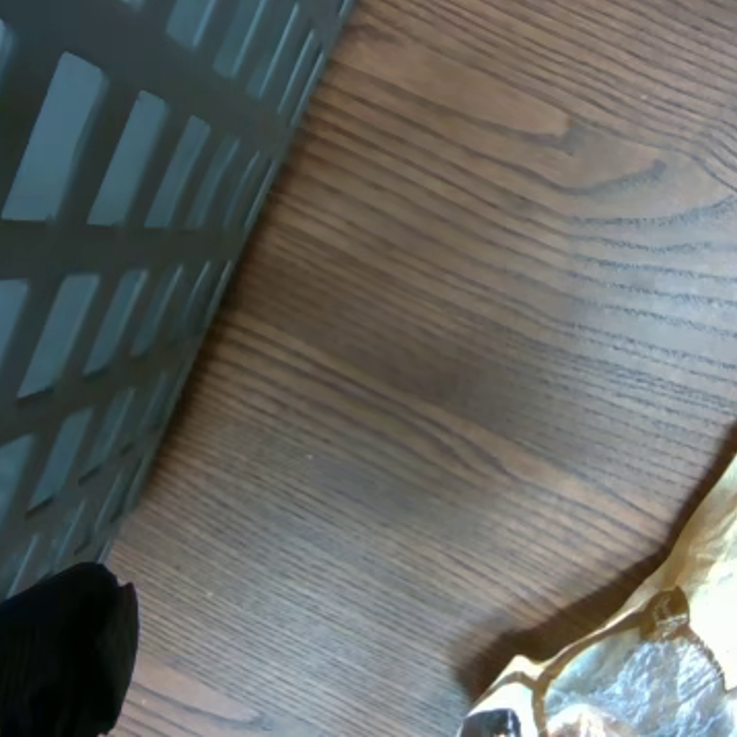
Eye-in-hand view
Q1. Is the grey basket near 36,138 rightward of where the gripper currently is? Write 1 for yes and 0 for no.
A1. 0

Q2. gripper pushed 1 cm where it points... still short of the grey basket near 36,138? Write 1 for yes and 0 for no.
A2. 1

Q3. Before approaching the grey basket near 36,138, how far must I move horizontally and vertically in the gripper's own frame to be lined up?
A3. left: 5.7 cm, up: 6.0 cm

